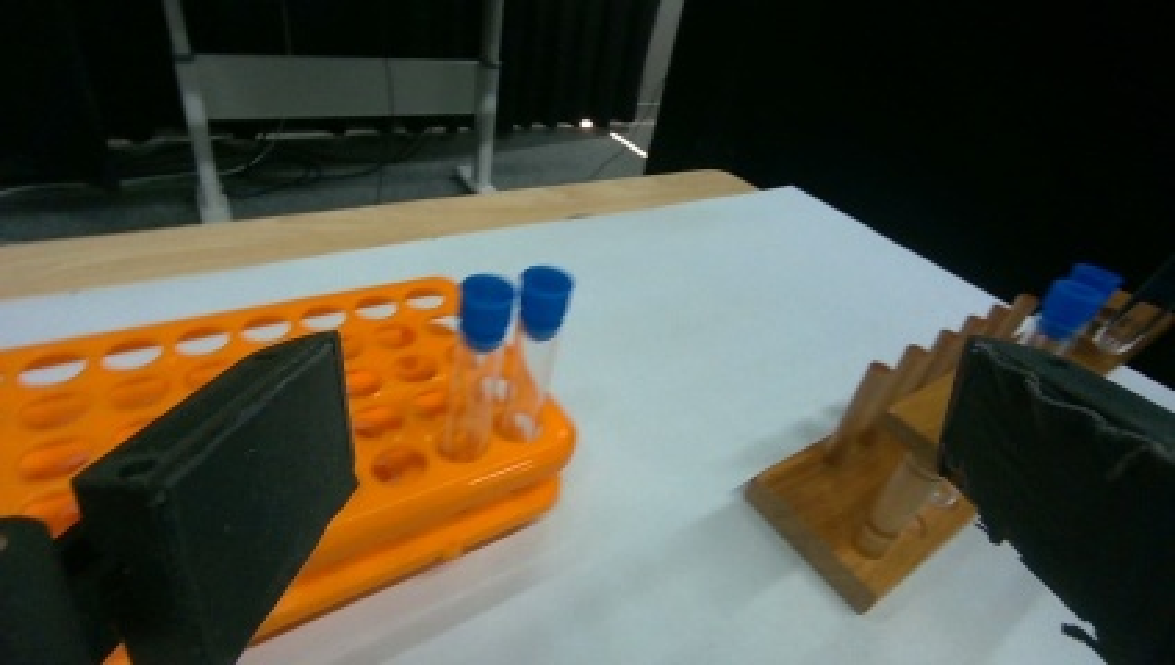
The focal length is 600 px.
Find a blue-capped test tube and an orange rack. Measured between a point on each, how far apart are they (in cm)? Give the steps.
Blue-capped test tube: pixel (550, 284), depth ≈ 18.5 cm
Orange rack: pixel (87, 386), depth ≈ 20.4 cm
Offset across the image ≈ 16.3 cm
Depth offset = 20.4 − 18.5 = 1.9 cm
Distance = √(offset across the image² + depth offset²) = √(16.3² + 1.9²) = 16.4 cm
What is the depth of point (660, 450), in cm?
29.5
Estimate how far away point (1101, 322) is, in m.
0.30
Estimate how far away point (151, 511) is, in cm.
5.2
